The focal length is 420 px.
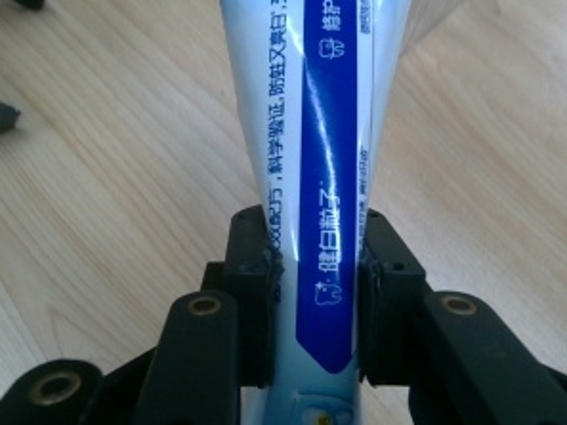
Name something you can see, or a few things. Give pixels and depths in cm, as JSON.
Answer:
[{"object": "blue-and-white toothpaste tube", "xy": [323, 130], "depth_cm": 8.2}]

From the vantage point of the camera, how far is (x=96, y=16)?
24.3cm

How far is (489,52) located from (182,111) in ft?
0.563

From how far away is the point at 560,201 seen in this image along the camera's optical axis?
20.7 cm

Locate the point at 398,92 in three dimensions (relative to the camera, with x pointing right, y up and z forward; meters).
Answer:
(0.061, 0.065, 0.225)

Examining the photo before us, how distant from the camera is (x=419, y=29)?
23.2cm

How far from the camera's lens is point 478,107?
22.2 centimetres

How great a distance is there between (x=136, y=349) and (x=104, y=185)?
0.085 metres

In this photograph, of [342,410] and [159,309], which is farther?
[159,309]

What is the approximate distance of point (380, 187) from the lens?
21.0 cm

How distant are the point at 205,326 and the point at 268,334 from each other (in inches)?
0.65

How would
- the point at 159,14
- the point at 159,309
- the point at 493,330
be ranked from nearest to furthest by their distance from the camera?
the point at 493,330, the point at 159,309, the point at 159,14

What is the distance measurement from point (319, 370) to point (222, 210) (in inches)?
5.37

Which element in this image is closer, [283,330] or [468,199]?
[283,330]

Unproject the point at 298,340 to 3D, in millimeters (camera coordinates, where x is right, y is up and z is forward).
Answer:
(3, -25, 80)

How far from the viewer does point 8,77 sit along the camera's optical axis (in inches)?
9.12

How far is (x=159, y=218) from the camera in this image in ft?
0.676

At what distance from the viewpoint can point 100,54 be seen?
235mm
